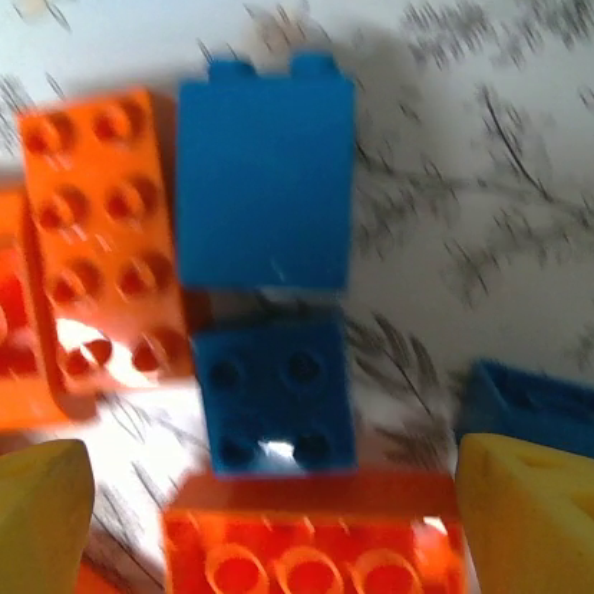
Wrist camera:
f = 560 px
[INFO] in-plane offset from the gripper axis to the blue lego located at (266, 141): 0.1 centimeters to the left / 4.7 centimeters up
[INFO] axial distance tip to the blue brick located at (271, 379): 2.3 centimeters
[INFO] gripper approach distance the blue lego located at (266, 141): 2.8 centimeters
